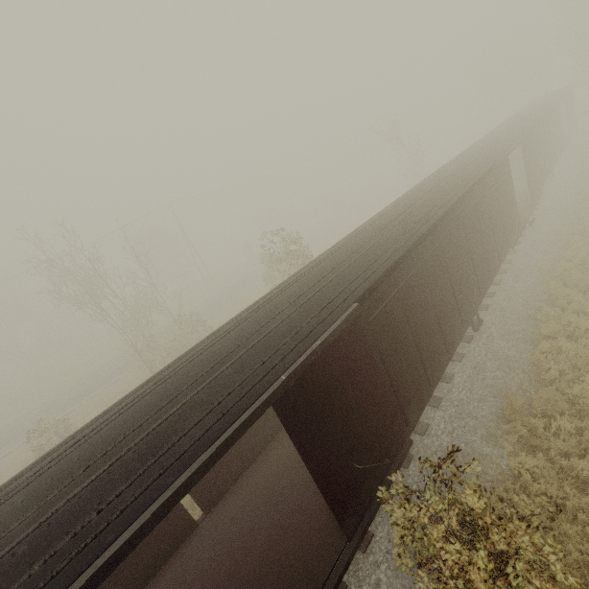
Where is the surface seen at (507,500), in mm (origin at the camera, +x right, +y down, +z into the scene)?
(4592, 4421, 6524)

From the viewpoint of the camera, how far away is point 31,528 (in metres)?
3.43

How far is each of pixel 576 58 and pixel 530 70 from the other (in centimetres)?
1359

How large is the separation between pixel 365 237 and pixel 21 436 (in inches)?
1046

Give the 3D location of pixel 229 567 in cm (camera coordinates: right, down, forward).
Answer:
(-125, 528, 594)

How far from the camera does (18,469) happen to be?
17003 millimetres

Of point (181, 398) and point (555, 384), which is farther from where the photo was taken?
point (555, 384)

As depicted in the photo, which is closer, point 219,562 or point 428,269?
point 219,562

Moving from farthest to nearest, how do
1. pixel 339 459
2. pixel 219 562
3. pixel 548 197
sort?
pixel 548 197, pixel 219 562, pixel 339 459

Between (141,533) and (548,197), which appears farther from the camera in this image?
(548,197)

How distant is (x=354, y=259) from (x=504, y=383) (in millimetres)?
5861

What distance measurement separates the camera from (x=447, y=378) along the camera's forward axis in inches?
373

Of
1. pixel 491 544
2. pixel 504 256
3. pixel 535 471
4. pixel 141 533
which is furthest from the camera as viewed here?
pixel 504 256

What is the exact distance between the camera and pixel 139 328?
63.9 ft

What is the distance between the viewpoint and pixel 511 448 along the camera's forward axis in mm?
7191

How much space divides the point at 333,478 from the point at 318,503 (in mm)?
1644

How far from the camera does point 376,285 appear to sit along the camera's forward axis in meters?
6.24

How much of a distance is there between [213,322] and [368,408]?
22.2m

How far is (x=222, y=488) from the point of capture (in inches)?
296

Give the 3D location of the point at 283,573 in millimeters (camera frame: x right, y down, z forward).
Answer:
(-192, 4960, 5454)

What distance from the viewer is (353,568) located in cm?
616
